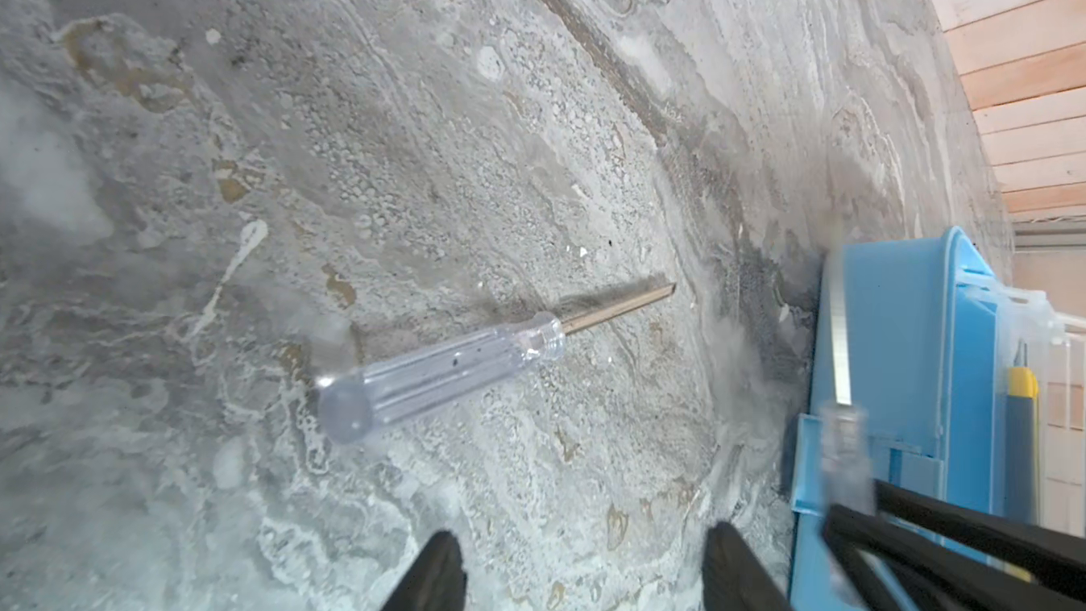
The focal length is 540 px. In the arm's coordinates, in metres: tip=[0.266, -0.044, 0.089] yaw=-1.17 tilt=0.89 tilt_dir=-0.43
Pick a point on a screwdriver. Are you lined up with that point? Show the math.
Screwdriver: pixel (369, 398)
Where the gripper would land if it went straight down: (385, 461)
Error right in the image ≈ -0.005 m
Error up in the image ≈ 0.016 m
Image right, in the arm's axes = (cos(yaw), sin(yaw)) = (cos(-1.17), sin(-1.17)) = (0.390, -0.921)
Image up, in the arm's axes = (-sin(yaw), cos(yaw)) = (0.921, 0.390)
Move = error right × image right + error up × image up = -0.005 × (0.390, -0.921) + 0.016 × (0.921, 0.390) = (0.013, 0.011) m
Target = tip + move = (0.266, -0.044) + (0.013, 0.011) = (0.279, -0.033) m
Length of the move = √(0.013² + 0.011²) = 0.017 m
Lined up (within 0.02 m)? 0.017 < 0.02, so yes
